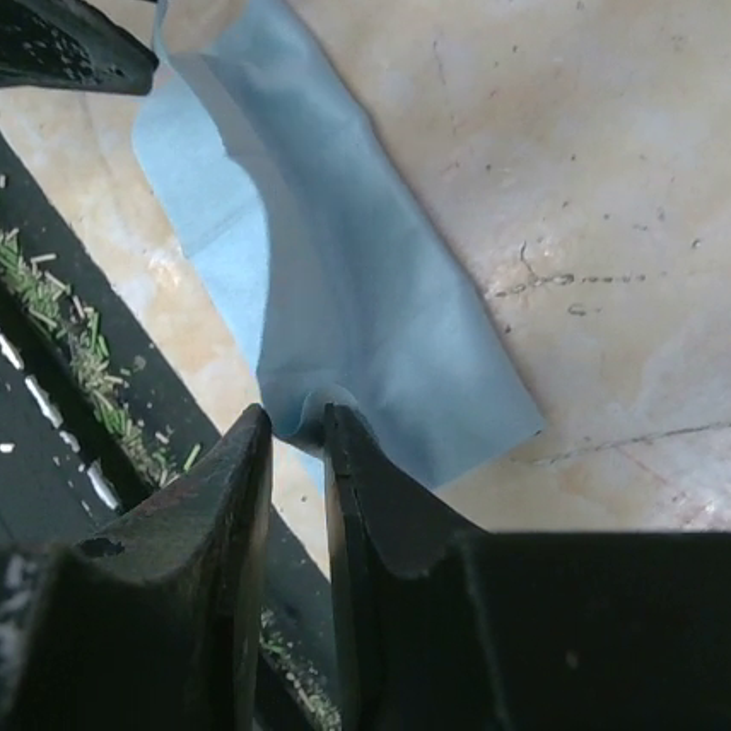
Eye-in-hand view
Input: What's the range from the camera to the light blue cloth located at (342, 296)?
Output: From where the picture was taken, the light blue cloth located at (342, 296) is about 6.5 in away.
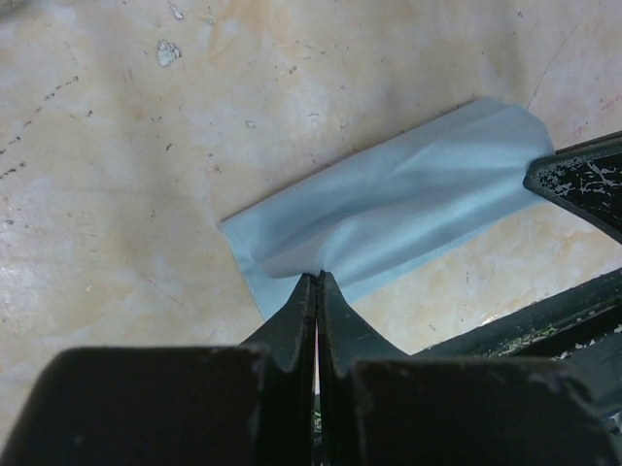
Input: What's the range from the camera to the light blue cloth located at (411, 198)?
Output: From where the picture was taken, the light blue cloth located at (411, 198) is about 6.4 in away.
